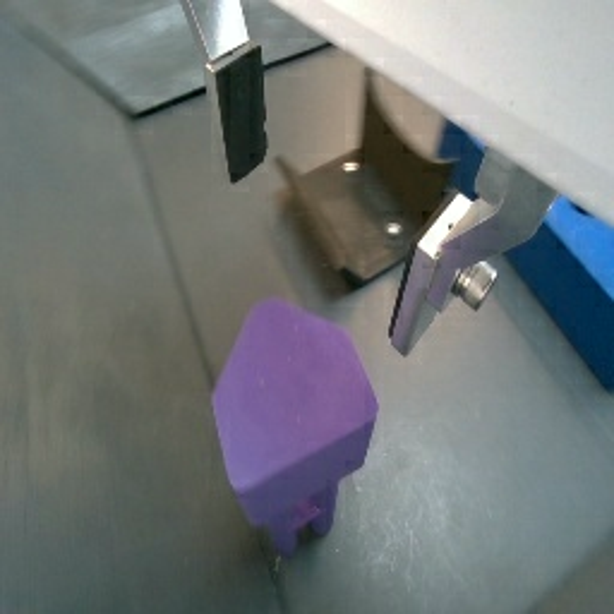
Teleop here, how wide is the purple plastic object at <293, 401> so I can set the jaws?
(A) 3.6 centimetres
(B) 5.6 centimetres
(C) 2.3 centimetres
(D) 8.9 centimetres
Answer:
(B)
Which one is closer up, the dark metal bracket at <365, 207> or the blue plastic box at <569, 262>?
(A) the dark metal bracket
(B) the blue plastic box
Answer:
(B)
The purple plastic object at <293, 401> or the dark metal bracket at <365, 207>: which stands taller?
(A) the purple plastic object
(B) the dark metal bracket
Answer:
(A)
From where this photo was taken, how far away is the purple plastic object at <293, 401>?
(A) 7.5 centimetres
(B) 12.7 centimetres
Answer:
(B)
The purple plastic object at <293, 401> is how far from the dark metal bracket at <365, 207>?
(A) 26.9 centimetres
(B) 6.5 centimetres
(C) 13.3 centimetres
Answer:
(A)
